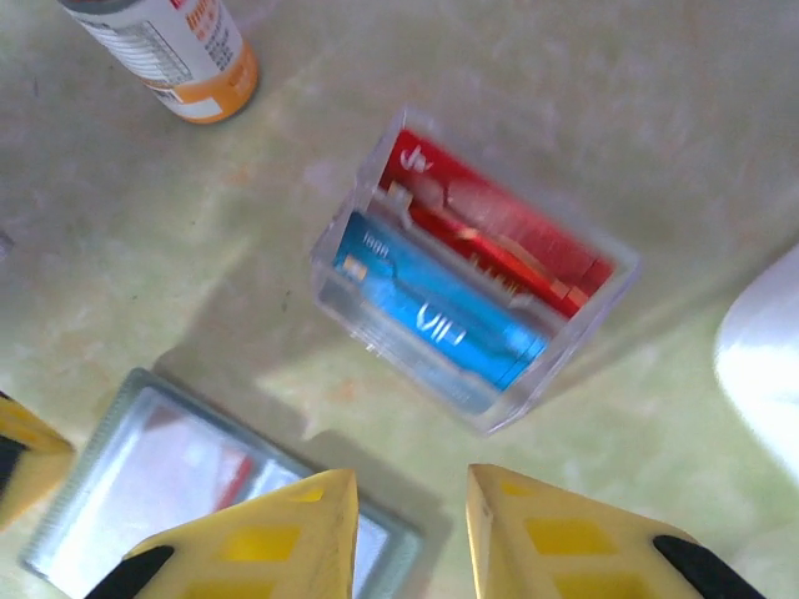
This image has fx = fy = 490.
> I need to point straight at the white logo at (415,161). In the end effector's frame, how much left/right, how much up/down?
0.3 centimeters right, 4.3 centimeters up
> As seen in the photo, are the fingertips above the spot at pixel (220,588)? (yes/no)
Yes
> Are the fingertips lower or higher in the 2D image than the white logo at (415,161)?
Lower
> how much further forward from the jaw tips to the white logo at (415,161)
11.7 centimeters
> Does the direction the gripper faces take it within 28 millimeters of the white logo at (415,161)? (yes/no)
No
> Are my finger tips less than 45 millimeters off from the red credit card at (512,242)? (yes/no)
No
